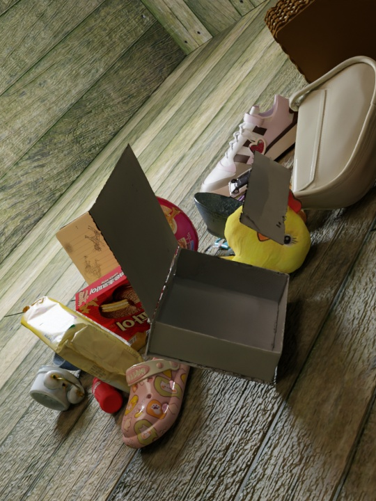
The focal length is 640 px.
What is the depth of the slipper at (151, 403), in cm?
92.2
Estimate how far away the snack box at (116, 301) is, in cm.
110.6
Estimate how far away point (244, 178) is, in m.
1.30
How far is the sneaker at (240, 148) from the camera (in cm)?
137.5
